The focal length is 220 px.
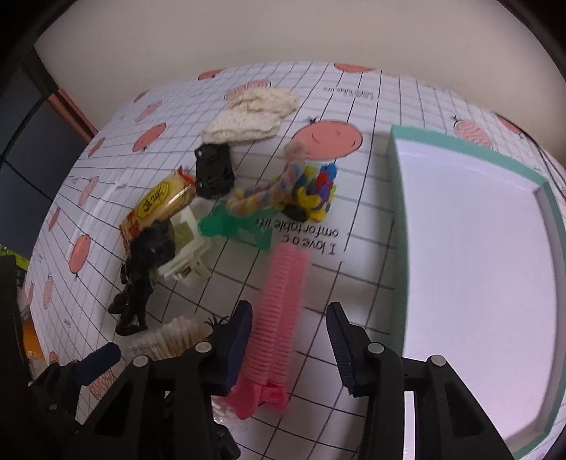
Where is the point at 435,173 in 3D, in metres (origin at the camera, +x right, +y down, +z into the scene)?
(0.133, -0.068, 0.152)

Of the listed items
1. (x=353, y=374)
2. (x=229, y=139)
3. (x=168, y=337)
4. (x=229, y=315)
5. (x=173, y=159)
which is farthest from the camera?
(x=173, y=159)

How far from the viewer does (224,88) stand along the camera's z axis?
280mm

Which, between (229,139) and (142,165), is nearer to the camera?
(229,139)

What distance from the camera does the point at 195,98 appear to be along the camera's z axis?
287mm

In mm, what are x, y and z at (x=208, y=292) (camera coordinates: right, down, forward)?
(-58, 32, 153)

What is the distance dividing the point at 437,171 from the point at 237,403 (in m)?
0.24

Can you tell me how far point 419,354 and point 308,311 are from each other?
3.20 inches

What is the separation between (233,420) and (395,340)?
0.12 metres

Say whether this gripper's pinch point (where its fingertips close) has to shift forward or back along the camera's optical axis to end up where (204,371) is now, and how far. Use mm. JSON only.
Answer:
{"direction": "back", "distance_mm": 63}

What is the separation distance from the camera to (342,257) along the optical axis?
0.15 metres

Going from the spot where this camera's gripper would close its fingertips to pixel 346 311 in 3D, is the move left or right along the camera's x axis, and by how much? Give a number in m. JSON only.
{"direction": "right", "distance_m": 0.037}

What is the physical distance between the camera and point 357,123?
0.19 meters

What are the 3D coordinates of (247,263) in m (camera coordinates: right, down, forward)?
(-0.029, 0.010, 0.157)

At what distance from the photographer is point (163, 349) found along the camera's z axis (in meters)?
0.11

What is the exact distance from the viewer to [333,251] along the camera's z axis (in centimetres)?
14.9

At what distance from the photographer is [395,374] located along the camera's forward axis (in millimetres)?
58

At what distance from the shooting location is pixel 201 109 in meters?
0.26

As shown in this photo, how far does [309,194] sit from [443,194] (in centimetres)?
11.9

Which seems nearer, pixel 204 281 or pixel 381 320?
pixel 381 320

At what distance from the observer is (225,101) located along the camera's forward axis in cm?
25.7

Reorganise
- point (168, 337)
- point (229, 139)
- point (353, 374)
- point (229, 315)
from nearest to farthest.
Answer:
point (353, 374) < point (168, 337) < point (229, 315) < point (229, 139)

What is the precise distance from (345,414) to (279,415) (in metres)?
0.04

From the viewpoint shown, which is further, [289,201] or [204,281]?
[204,281]

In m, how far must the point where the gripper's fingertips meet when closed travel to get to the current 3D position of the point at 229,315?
0.05

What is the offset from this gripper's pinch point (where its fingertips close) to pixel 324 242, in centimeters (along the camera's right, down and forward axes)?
(2.5, -4.1, 2.3)

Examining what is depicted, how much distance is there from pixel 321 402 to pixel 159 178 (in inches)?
10.71
